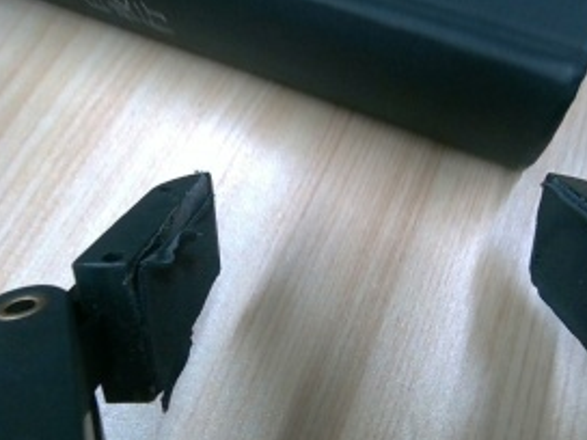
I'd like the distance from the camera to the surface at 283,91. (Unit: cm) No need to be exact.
14 centimetres

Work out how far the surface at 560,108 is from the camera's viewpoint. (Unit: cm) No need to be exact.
9 centimetres

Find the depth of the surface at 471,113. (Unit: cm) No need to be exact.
10 centimetres

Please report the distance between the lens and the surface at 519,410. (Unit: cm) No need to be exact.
10 centimetres

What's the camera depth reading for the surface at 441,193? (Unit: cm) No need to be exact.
12 centimetres

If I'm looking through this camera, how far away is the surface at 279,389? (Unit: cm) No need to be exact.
11 centimetres

